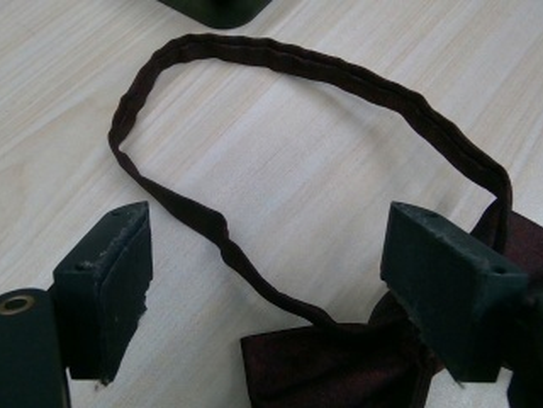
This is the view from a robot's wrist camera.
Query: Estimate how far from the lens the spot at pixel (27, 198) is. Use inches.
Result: Roughly 6.0 in.
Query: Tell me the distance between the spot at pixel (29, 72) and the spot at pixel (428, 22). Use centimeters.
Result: About 20.7 cm.
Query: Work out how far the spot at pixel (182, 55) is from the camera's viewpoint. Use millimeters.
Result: About 181 mm.
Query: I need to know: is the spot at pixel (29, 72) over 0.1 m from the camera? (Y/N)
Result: Y
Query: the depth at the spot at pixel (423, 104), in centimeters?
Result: About 16.6 cm from the camera.
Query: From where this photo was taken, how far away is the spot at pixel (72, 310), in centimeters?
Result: Around 6.5 cm.
